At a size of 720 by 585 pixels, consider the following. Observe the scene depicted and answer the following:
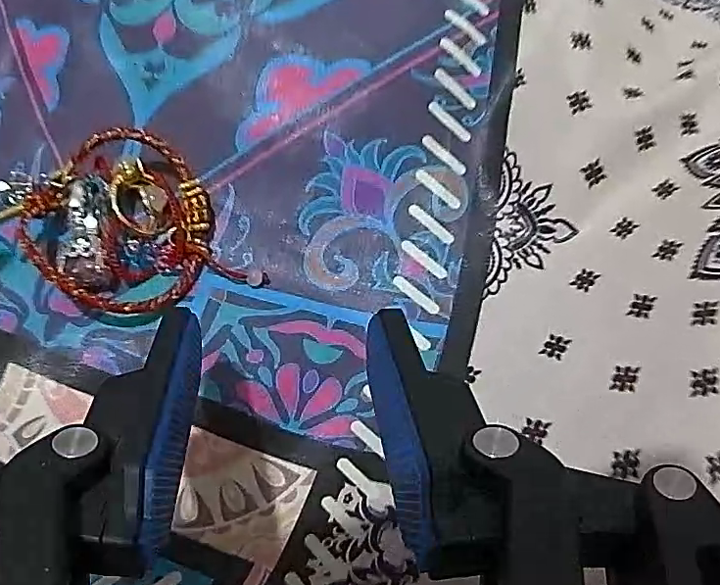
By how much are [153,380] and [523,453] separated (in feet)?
0.19

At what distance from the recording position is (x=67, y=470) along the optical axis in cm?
7.2

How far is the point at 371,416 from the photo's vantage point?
0.15 meters

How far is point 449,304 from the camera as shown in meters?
0.15

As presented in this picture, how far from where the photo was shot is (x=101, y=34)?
169mm

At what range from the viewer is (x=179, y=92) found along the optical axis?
6.54 inches

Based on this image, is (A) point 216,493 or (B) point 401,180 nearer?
(A) point 216,493

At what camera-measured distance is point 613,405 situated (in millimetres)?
119

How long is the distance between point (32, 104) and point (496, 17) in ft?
0.50

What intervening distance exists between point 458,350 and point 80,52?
5.79 inches

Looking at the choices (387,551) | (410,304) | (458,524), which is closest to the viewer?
(458,524)

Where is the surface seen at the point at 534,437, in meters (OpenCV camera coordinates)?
(0.038, 0.032, 0.125)

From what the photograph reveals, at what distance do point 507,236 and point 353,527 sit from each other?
84mm

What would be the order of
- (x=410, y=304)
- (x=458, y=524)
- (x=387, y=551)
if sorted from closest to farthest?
1. (x=458, y=524)
2. (x=387, y=551)
3. (x=410, y=304)

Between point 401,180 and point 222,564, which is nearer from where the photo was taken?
point 222,564

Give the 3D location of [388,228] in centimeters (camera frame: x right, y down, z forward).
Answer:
(0.8, -1.7, 16.3)

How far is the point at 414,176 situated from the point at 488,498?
0.10m

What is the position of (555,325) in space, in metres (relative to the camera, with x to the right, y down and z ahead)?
(0.047, 0.009, 0.141)

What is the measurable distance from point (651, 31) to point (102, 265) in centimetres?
19.0

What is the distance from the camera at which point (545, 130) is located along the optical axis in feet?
0.52

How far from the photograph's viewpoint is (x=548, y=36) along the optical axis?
0.16 m

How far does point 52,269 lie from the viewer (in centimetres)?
15.3

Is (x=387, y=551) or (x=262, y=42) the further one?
(x=262, y=42)
